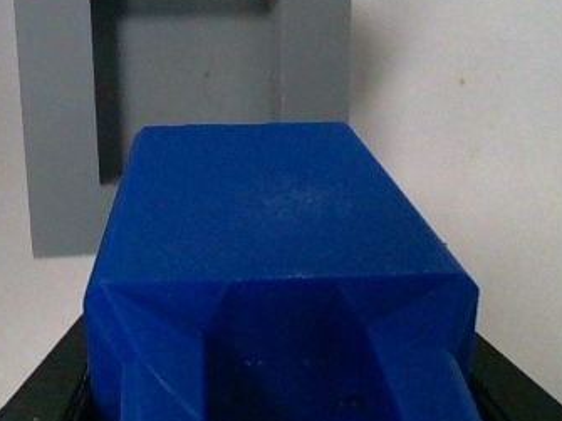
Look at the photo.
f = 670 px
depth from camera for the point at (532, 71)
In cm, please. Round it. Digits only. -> 30
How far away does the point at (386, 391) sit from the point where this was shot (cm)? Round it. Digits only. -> 7
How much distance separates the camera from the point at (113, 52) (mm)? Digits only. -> 183
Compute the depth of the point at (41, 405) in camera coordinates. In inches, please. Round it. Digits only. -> 3
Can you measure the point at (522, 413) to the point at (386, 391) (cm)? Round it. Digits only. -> 2
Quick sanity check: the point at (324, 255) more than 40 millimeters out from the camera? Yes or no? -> Yes
